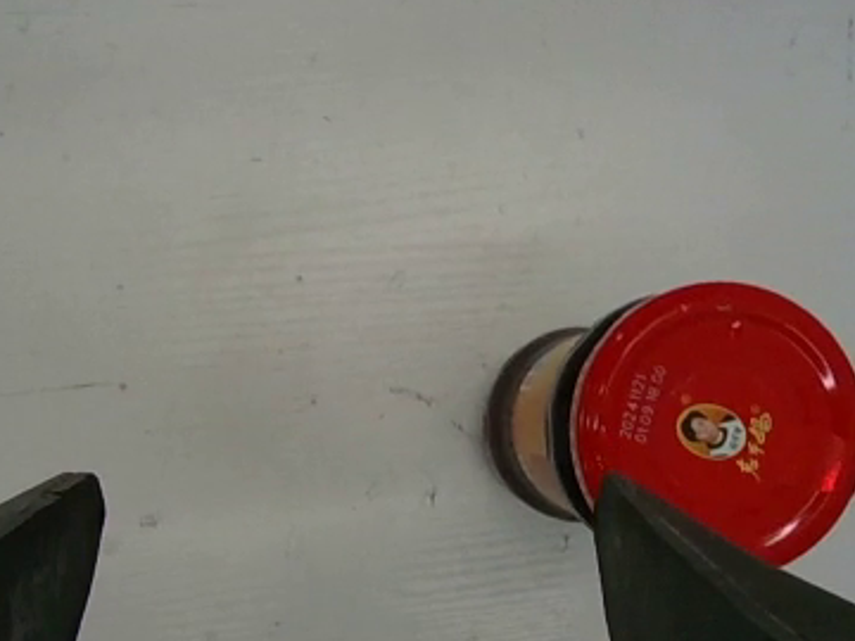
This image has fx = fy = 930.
Q: would 2.5 cm of forward travel leave the gripper short of the red-lidded jar
Reply YES or NO.
A: YES
Q: By how much, and which way, is the red-lidded jar off to the side of the gripper?
A: 7.7 cm to the right
